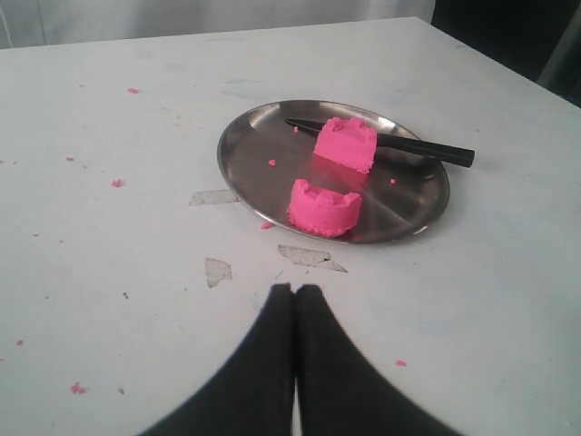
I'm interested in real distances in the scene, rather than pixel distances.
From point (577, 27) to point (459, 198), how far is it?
1.674 meters

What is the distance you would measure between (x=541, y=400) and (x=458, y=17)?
77.64 inches

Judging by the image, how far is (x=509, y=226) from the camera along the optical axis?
479mm

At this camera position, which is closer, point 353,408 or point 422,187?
point 353,408

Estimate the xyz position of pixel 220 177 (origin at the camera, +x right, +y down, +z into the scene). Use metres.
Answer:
(-0.073, -0.021, 0.475)

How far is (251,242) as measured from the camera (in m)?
0.411

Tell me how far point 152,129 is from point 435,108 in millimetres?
406

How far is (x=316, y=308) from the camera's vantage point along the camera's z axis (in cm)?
10.0

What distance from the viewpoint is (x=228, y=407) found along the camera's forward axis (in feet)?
0.214

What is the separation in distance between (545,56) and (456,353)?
1899 millimetres

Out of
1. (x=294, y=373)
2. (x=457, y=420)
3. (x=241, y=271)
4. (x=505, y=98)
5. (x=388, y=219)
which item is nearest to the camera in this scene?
(x=294, y=373)

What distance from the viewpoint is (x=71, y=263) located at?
360 millimetres

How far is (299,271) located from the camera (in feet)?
1.289

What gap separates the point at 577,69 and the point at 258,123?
184.6cm

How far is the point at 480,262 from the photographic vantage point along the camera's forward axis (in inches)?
16.98

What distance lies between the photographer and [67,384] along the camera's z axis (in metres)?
0.291

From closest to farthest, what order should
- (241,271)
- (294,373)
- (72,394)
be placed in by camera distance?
1. (294,373)
2. (72,394)
3. (241,271)

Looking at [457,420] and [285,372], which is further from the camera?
[457,420]

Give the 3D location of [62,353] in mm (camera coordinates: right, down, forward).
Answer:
(-153, 105, 305)

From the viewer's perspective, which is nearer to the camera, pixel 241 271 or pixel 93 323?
pixel 93 323

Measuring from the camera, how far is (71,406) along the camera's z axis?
11.07 inches

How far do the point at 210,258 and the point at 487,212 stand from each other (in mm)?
307

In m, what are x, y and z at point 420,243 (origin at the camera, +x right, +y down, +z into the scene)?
(0.129, 0.045, 0.440)
